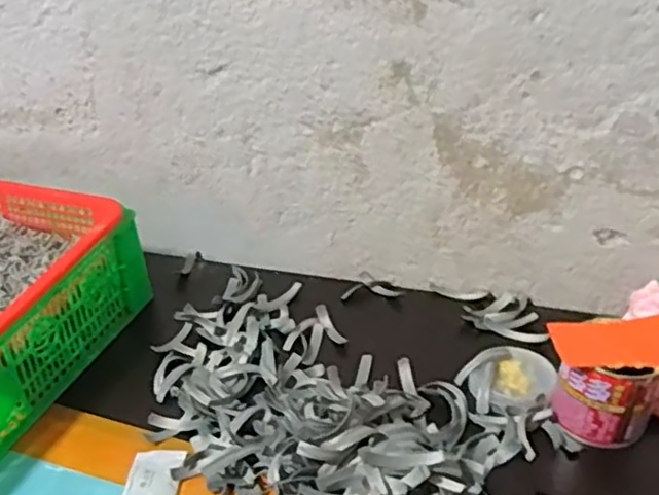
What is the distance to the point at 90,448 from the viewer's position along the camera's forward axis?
50.7 cm

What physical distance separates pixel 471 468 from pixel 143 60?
461mm

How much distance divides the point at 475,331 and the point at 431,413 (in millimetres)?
124

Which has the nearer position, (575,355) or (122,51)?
(575,355)

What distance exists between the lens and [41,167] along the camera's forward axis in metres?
0.743

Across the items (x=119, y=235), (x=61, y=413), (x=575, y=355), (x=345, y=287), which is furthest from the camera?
(x=345, y=287)

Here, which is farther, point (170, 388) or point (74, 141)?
point (74, 141)

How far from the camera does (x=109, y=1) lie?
63.4 centimetres

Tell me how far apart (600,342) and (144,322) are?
0.400 m

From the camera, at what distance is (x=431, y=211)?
0.652 meters

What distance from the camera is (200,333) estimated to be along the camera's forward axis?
627 millimetres

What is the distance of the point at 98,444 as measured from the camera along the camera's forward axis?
512 millimetres

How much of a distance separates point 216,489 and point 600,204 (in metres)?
0.389

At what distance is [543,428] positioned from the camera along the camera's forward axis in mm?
529

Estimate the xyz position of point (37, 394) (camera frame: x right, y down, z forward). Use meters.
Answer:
(-0.247, 0.123, 0.544)

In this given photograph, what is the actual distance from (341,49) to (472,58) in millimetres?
104

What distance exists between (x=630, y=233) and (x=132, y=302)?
0.446 metres

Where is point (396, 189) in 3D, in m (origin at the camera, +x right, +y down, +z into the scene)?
(0.057, -0.049, 0.652)

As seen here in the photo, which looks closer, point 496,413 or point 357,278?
point 496,413

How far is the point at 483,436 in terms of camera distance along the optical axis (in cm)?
51.7

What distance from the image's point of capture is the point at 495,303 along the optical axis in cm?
66.6

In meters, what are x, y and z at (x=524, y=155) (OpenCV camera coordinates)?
(0.156, -0.071, 0.608)

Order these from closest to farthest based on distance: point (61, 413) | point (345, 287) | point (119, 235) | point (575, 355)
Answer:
point (575, 355) < point (61, 413) < point (119, 235) < point (345, 287)
